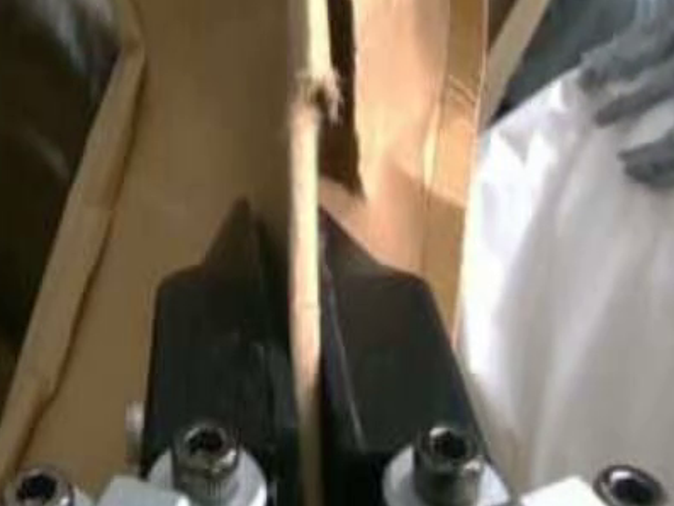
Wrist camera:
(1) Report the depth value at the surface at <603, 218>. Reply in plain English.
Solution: The surface at <603, 218> has a depth from the camera of 50.1 cm.
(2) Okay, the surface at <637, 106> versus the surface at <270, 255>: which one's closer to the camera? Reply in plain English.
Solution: Of the surface at <637, 106> and the surface at <270, 255>, the shallower in depth is the surface at <270, 255>.
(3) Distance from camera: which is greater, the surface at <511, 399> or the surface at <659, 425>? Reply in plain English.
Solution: Measured from the camera, the farther of the surface at <511, 399> and the surface at <659, 425> is the surface at <511, 399>.
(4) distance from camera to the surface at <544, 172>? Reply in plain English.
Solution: The camera sees the surface at <544, 172> at a depth of 54.3 cm.
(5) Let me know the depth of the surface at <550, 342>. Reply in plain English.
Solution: The surface at <550, 342> appears at a camera distance of 49.0 cm.
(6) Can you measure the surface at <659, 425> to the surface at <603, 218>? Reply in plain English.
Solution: The surface at <603, 218> lies at a distance from the surface at <659, 425> of about 10.9 cm.
